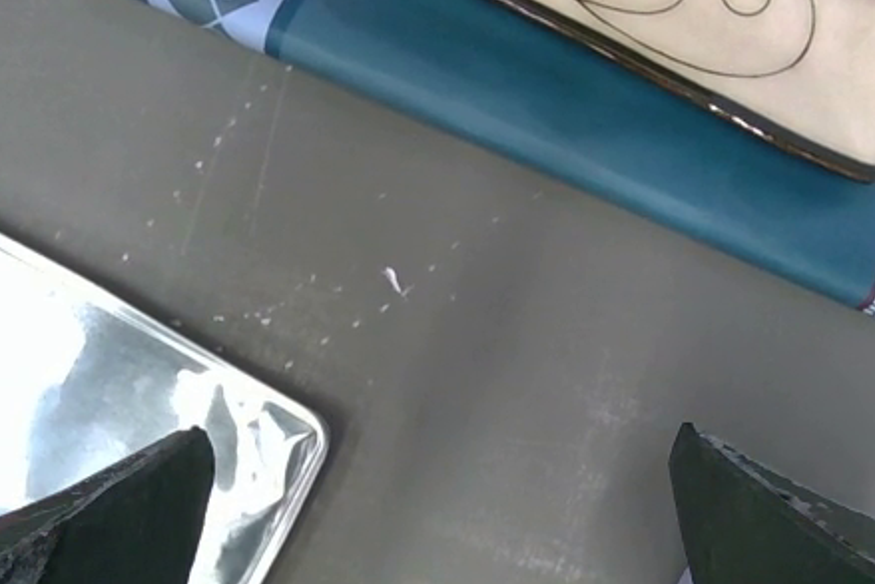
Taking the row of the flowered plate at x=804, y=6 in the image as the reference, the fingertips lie below it.
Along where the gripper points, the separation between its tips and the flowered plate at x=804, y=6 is 182 mm.
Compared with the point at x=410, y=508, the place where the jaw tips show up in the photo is higher.
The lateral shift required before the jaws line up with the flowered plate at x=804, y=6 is 124 mm right.
